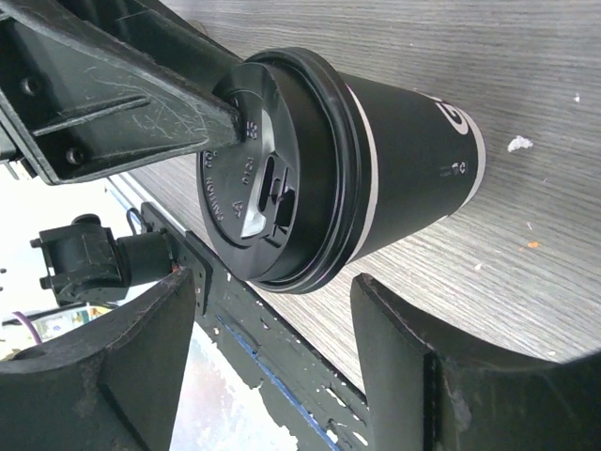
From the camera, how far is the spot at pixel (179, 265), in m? 0.491 m
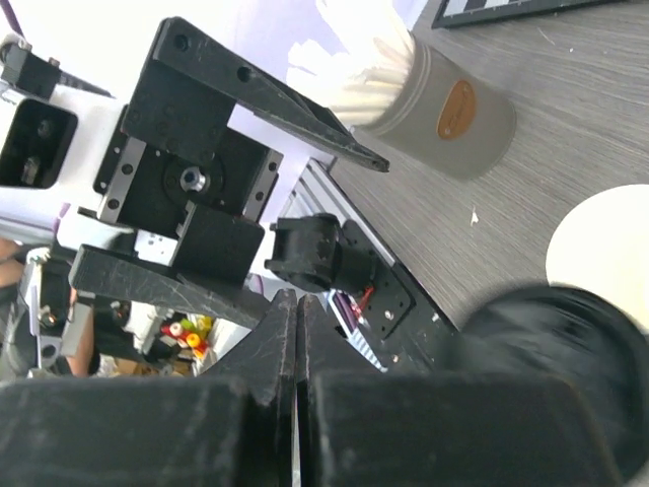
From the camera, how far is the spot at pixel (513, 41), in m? 0.511 m
